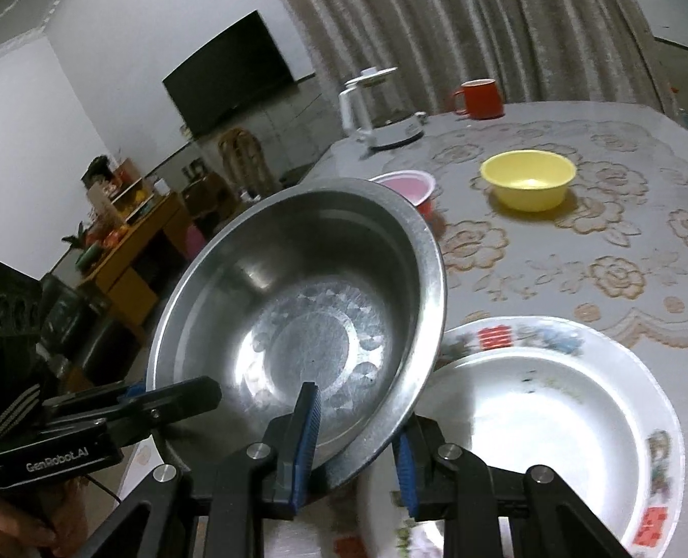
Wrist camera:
<question>Compare the depth of point column 533, row 115 and point column 409, row 540. Which is farther?</question>
<answer>My answer is point column 533, row 115.</answer>
<question>Point to the tilted steel bowl. (Use "unknown" if it's out of view.)</question>
<answer>column 299, row 320</answer>
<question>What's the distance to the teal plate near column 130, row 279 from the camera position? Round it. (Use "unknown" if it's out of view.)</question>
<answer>unknown</answer>
